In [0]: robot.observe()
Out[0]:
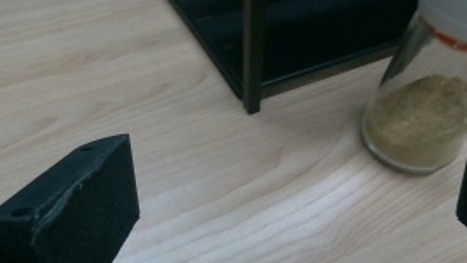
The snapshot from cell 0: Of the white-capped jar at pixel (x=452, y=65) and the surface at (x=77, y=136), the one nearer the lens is the white-capped jar at pixel (x=452, y=65).
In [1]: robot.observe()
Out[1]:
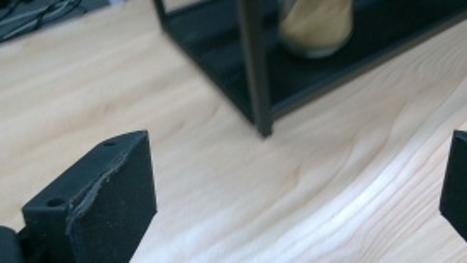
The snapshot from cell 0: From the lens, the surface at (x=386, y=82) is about nine inches away.
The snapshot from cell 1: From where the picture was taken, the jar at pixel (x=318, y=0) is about thirteen inches away.
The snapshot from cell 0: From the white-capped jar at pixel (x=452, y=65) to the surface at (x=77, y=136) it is nine inches.
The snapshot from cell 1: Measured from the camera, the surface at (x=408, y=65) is thirteen inches away.
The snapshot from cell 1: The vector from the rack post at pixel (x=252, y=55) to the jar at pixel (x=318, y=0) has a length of five inches.
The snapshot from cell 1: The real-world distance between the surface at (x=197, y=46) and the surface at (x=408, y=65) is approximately eight inches.
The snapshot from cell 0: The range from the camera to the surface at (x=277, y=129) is ten inches.
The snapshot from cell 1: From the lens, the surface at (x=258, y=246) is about nine inches away.
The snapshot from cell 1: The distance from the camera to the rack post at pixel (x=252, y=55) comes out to ten inches.
